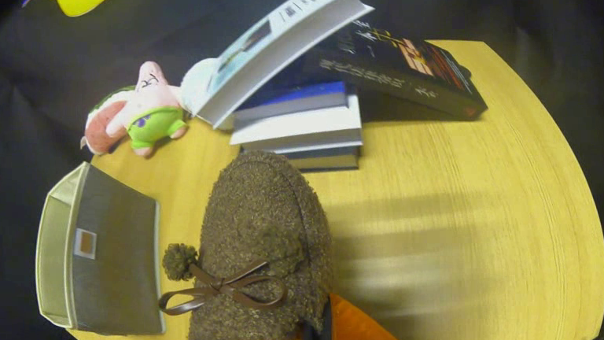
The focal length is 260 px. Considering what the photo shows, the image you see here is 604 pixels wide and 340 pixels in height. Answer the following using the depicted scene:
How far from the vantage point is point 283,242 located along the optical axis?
0.117 meters

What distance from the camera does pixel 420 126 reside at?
358 mm

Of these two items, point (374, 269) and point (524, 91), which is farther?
point (524, 91)

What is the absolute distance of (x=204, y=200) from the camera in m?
0.388

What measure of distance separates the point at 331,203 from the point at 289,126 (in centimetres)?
12.3

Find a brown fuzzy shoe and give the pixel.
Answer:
(263, 242)

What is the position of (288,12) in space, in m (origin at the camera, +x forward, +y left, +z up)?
(0.262, 0.021, 0.225)

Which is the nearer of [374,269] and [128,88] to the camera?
[374,269]

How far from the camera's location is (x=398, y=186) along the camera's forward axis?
12.28 inches

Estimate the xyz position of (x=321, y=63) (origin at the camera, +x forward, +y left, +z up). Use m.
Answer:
(0.267, -0.019, 0.138)

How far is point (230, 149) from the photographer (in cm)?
43.5

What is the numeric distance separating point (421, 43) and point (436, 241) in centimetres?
36.6

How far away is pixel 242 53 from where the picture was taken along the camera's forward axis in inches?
11.04

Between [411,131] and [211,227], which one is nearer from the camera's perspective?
[211,227]

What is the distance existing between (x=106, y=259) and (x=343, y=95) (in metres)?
0.385

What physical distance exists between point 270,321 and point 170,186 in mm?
413

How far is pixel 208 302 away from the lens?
10.2 cm

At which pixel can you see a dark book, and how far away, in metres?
[401, 64], 0.284 metres

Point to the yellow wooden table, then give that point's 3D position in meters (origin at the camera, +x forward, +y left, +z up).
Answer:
[480,232], at (0.242, -0.209, -0.079)

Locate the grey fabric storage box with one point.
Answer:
[113,261]

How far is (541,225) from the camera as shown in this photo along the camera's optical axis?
21.4 cm
